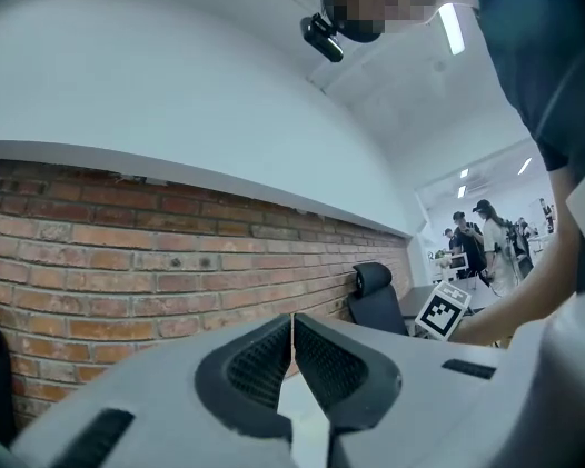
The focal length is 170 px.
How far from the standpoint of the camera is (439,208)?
10.025 feet

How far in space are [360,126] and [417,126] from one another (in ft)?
3.887

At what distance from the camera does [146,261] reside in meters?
0.359

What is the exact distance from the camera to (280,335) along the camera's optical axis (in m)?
0.092

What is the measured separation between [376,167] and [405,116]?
1.485 m

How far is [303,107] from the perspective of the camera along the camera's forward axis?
0.942 metres

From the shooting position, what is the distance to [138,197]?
1.237 ft

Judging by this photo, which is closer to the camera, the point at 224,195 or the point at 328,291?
the point at 224,195

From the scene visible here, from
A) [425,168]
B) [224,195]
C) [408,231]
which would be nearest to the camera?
[224,195]

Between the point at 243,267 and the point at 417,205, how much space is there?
267.5 cm

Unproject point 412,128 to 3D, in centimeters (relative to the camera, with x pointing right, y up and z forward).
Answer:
(204.1, 179.5, 221.8)

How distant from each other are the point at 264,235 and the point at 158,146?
1.488 ft

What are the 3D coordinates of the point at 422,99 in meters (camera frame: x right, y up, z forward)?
(1.978, 2.042, 1.748)

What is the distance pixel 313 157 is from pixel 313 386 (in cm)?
86.5

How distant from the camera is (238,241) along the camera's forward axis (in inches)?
22.21

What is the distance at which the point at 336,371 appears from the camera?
67 mm

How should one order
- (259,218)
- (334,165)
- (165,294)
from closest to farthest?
(165,294) < (259,218) < (334,165)

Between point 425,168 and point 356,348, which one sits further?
point 425,168

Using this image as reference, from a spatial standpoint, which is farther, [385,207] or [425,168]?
[425,168]

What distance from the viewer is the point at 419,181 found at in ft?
7.142

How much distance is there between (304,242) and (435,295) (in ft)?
1.930

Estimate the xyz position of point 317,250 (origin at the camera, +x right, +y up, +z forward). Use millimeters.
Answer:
(125, -83, 827)

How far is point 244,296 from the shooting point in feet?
1.705
